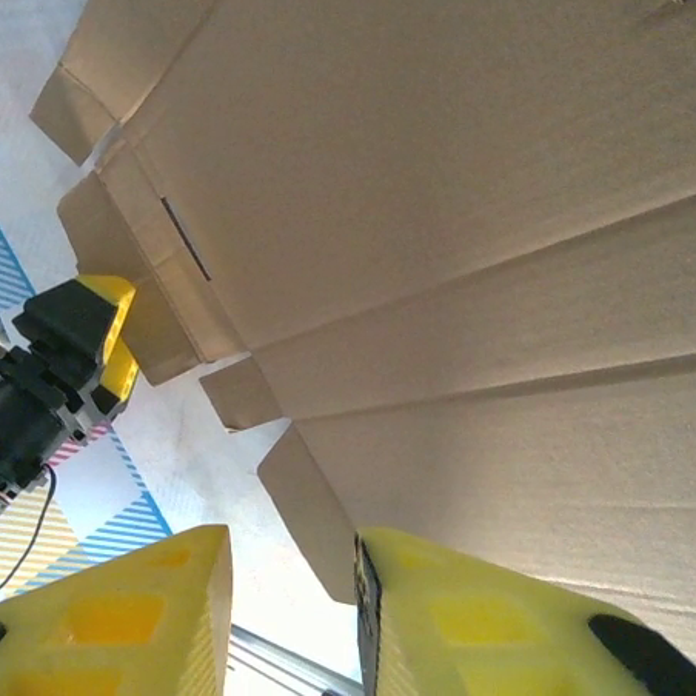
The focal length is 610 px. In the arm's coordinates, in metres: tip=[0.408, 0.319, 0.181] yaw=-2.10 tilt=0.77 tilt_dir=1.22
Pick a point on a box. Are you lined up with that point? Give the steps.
Box: pixel (471, 191)
Where the gripper would land if lowered straight down: (645, 227)
Offset right in the picture ≈ -0.059 m
Offset up in the picture ≈ -0.003 m
Picture right, in the arm's axes = (cos(yaw), sin(yaw)) = (cos(-2.10), sin(-2.10)) = (-0.505, -0.863)
Picture up, in the arm's axes = (-sin(yaw), cos(yaw)) = (0.863, -0.505)
Move = offset right × picture right + offset up × picture up = -0.059 × (-0.505, -0.863) + (-0.003) × (0.863, -0.505) = (0.027, 0.052) m
New position = tip + move = (0.408, 0.319) + (0.027, 0.052) = (0.435, 0.371) m
Length of the move = √(0.027² + 0.052²) = 0.059 m
Lined up (within 0.02 m)? 0.059 ≥ 0.02, so no
